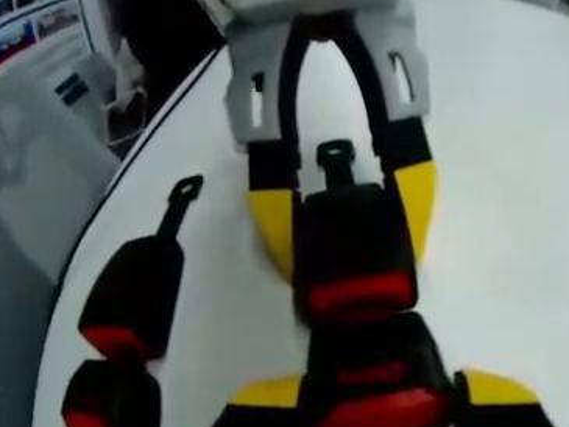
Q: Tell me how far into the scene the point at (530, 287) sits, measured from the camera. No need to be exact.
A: Approx. 12 centimeters.
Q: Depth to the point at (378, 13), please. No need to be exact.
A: Approx. 13 centimeters.
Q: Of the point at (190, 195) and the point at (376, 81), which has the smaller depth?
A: The point at (376, 81).
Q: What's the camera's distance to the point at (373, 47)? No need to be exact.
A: Approx. 13 centimeters.
